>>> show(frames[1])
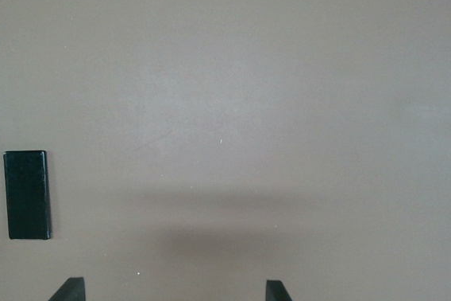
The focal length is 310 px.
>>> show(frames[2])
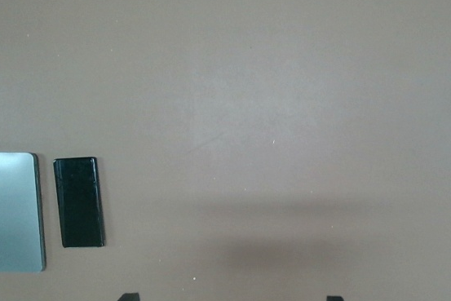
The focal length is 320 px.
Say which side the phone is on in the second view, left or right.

left

